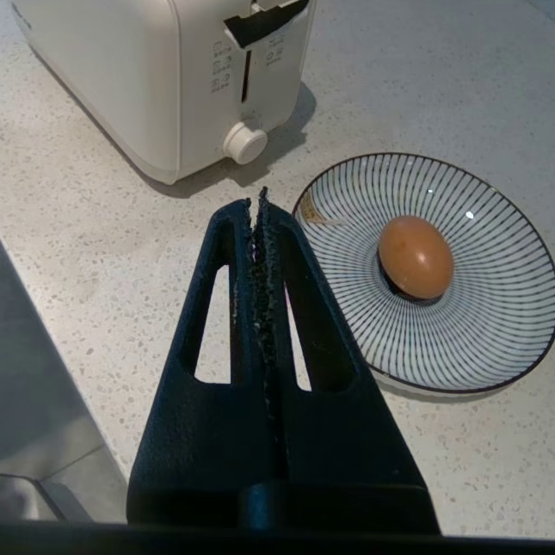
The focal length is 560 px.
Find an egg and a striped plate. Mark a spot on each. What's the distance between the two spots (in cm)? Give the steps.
Egg: pixel (415, 252), depth ≈ 35.9 cm
Striped plate: pixel (460, 345), depth ≈ 36.1 cm
Difference in the image plane ≈ 6.9 cm
Depth difference = 36.1 − 35.9 = 0.2 cm
Straight-line distance = √(difference in the image plane² + depth difference²) = √(6.9² + 0.2²) = 6.9 cm
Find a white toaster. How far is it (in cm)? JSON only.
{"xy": [163, 18], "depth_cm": 28.6}
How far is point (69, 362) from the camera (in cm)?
34.4
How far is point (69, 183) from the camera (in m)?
0.415
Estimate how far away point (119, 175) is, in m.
0.423
